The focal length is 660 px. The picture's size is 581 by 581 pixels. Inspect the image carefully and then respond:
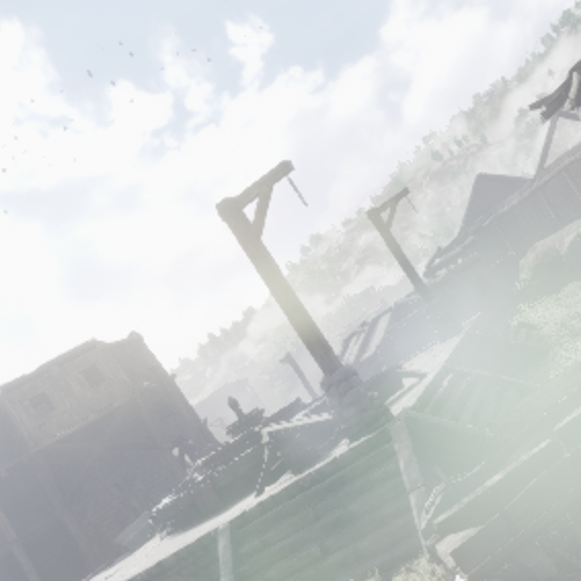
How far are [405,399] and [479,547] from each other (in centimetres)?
681

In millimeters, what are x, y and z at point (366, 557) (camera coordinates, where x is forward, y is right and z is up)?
(9298, 1137, -3880)

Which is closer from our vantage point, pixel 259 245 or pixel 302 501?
pixel 302 501

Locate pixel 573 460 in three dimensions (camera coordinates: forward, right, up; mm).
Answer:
(6102, 2788, -1676)

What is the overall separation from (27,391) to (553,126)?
33.1 meters

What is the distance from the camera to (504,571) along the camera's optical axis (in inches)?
267

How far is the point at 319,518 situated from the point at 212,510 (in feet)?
17.0

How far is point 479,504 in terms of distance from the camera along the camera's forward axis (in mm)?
5920

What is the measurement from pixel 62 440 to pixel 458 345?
2051 cm

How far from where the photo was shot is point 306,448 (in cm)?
1251

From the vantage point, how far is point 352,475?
1022cm

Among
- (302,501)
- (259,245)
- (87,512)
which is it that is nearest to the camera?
(302,501)

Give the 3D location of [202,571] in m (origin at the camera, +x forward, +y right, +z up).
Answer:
(11.63, -1.49, -4.98)

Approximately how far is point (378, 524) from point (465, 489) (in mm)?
2366

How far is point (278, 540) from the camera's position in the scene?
10.6 m

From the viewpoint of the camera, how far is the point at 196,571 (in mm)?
11681

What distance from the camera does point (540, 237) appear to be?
39665 millimetres

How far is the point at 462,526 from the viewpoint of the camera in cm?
586

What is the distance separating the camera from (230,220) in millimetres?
11691

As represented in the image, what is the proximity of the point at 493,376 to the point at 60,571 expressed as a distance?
92.0 ft

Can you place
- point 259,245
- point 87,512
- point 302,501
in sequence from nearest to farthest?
1. point 302,501
2. point 259,245
3. point 87,512
